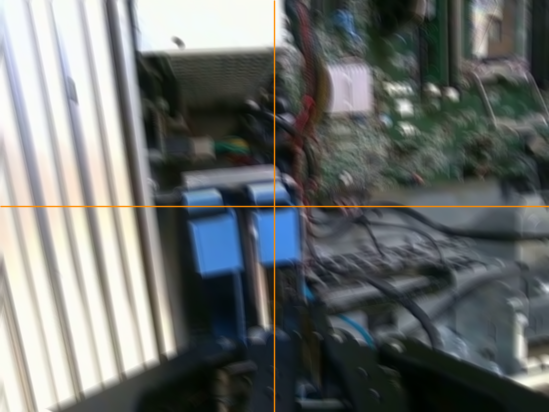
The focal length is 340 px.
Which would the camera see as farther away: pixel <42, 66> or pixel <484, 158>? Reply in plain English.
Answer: Farther: pixel <484, 158>
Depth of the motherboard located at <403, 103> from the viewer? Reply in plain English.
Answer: 314mm.
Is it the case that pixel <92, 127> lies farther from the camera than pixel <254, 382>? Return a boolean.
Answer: true
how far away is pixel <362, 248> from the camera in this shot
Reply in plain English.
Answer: It's 333mm away.
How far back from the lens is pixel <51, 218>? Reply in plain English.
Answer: Approximately 290mm.
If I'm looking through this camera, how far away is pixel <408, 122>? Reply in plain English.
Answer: 318mm, roughly.
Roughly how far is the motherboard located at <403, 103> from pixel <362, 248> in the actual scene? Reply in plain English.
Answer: About 140mm apart.
